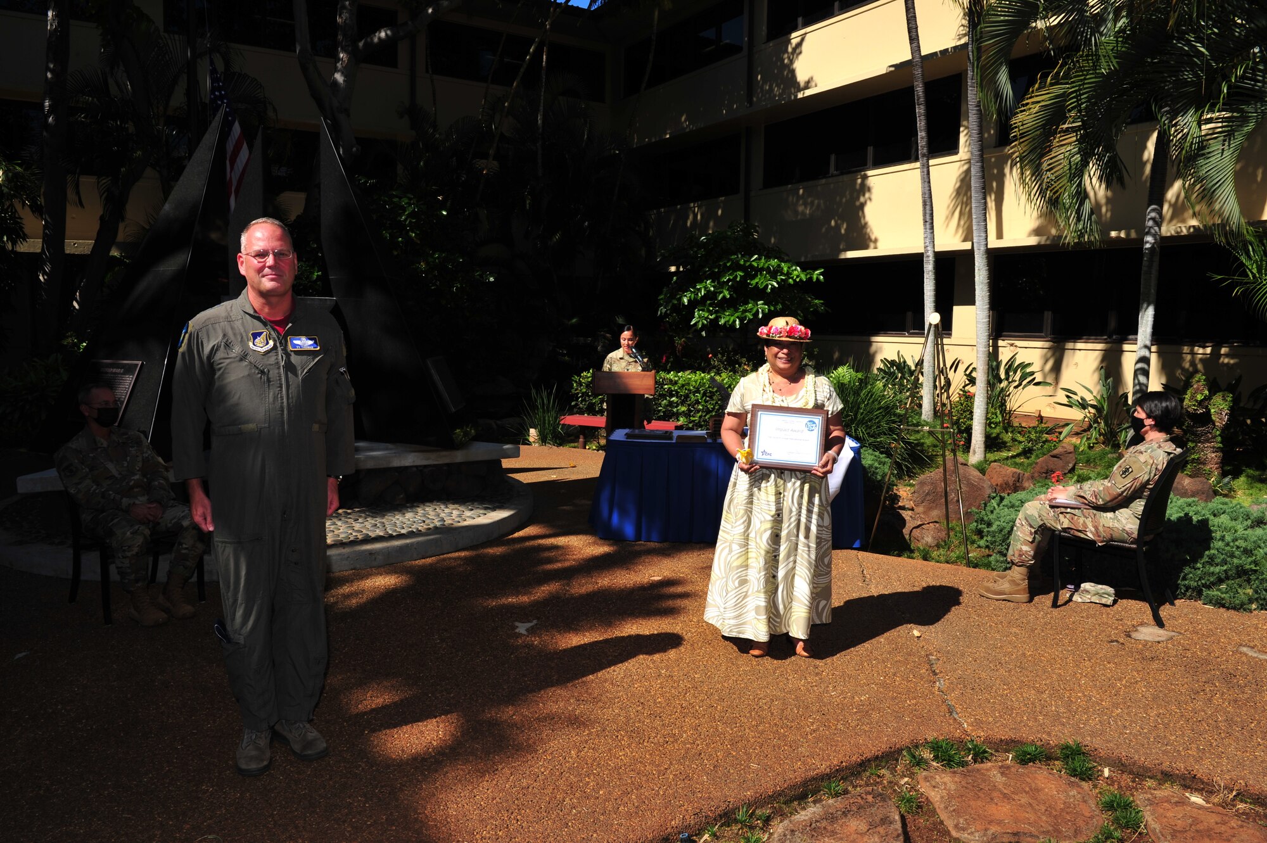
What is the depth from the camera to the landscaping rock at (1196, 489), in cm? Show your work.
Edges: (1172, 487), (1215, 495)
Actual size across the view ~ 40.1 cm
Size in pixels = sqrt((1215 - 1172)**2 + (495 - 487)**2) = 44 px
Focal length ~ 920 px
Distance from the camera = focal length * actual size / size in pixels = 920 * 40.1 / 44 = 838.5 cm
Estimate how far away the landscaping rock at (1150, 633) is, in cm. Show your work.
Edges: (1130, 631), (1176, 637)
Actual size across the view ~ 28.9 cm
Size in pixels = sqrt((1176 - 1130)**2 + (637 - 631)**2) = 46 px
Distance from the camera = focal length * actual size / size in pixels = 920 * 28.9 / 46 = 578.0 cm
